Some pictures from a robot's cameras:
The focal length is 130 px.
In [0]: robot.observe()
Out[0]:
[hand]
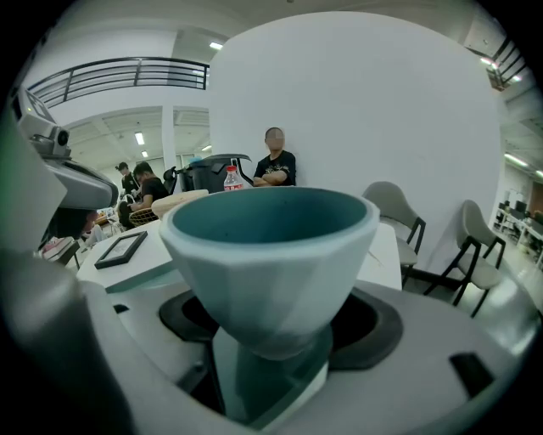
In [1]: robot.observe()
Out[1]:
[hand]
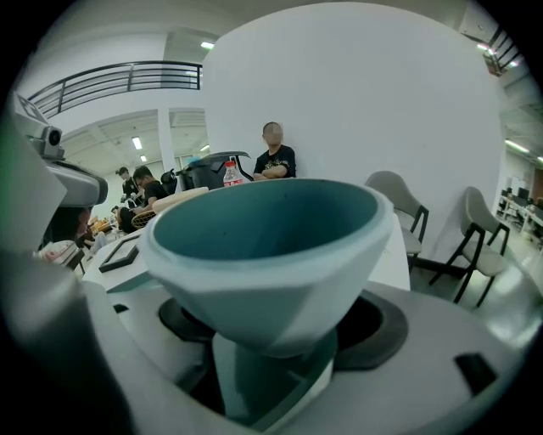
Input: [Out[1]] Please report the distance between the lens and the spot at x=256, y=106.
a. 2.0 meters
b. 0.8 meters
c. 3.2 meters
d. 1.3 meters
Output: d
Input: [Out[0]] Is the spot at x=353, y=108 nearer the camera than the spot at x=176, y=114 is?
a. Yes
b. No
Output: a
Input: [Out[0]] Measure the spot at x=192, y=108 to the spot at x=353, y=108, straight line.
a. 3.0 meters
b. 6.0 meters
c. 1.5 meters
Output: a
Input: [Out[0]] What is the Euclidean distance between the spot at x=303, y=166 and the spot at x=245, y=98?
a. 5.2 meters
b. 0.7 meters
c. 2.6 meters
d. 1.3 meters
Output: d
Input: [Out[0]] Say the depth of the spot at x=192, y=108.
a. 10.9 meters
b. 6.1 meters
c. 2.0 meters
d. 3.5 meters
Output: c
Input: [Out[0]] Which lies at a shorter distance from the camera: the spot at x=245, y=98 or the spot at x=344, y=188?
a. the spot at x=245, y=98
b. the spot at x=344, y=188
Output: b
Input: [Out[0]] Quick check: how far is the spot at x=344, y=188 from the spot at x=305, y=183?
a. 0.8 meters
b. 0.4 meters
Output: b
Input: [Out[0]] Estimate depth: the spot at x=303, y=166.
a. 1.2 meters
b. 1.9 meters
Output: a
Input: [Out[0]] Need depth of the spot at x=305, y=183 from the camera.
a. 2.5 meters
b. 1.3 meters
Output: b
